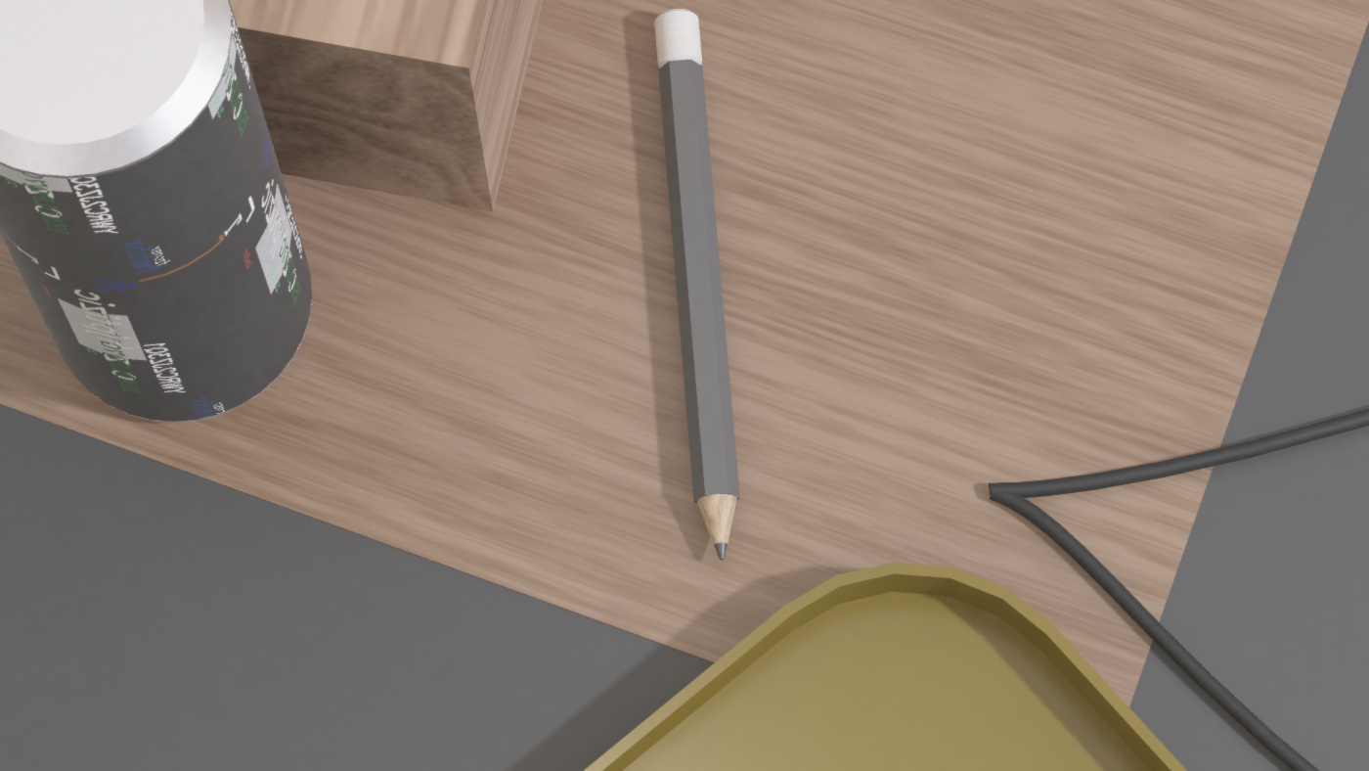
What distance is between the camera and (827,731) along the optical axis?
717mm

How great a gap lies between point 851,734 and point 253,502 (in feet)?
0.420

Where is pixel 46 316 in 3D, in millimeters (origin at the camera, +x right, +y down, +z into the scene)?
(-122, -13, 708)

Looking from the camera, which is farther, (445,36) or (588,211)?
(588,211)

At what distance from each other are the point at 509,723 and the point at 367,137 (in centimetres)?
11.9

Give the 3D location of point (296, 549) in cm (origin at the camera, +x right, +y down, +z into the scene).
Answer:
(-7.7, 3.3, 73.4)

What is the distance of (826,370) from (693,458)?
0.034m

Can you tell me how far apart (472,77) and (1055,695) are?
16.4 cm

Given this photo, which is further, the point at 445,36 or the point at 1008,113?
the point at 1008,113

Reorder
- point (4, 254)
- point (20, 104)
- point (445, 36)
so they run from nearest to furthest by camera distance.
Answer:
point (20, 104) < point (445, 36) < point (4, 254)

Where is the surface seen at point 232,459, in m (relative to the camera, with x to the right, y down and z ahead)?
(-0.091, 0.015, 0.741)

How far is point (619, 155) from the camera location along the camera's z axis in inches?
29.99

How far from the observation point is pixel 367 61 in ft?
2.291

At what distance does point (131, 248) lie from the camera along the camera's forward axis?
65.3 cm

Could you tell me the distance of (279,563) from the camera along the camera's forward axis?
28.88 inches

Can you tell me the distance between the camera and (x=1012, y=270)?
29.60 inches

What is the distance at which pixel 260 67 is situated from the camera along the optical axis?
2.333 ft

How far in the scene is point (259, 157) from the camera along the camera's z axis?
669 mm

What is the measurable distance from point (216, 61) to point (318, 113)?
0.333ft

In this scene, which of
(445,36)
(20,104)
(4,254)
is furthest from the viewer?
(4,254)

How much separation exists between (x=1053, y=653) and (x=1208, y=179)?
0.109 m

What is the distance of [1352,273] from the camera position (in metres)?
0.751
